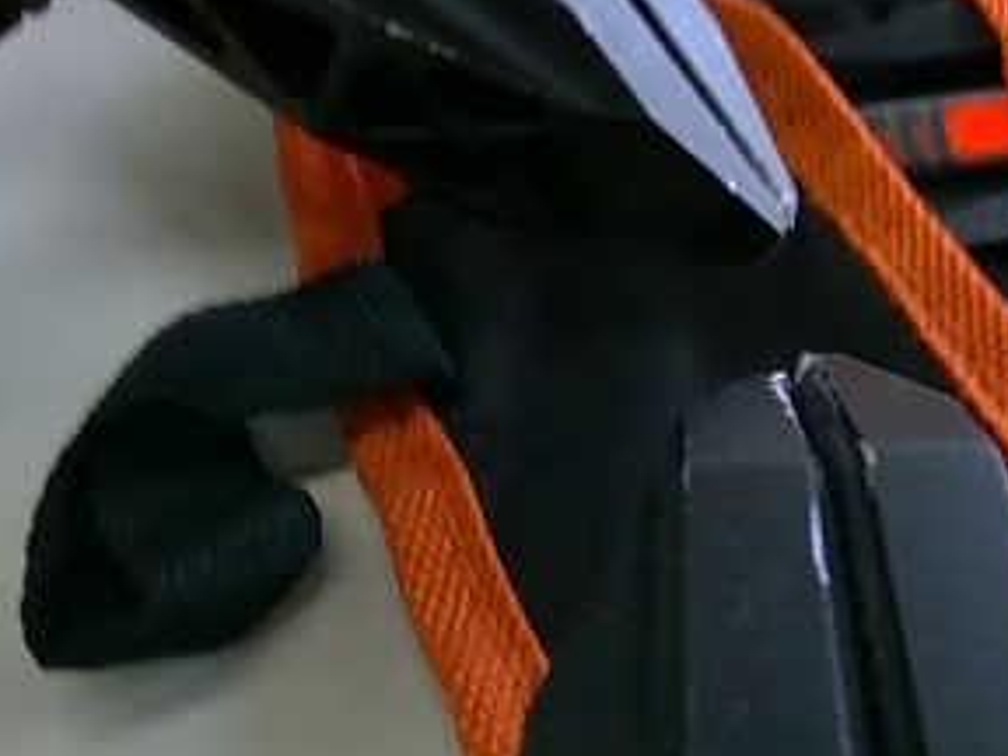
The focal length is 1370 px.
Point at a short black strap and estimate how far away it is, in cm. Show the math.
Location: (169, 540)
Opposite edges: (74, 666), (363, 266)
Span in pixels = √((363 − 74)² + (666 − 266)²) = 493 px
Physical span ≈ 4.9 cm
Depth = focal length × physical span / span in pixels = 1370 × 4.9 / 493 = 13.6 cm
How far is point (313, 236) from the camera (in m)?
0.157
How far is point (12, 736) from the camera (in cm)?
11.6
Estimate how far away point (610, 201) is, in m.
0.131
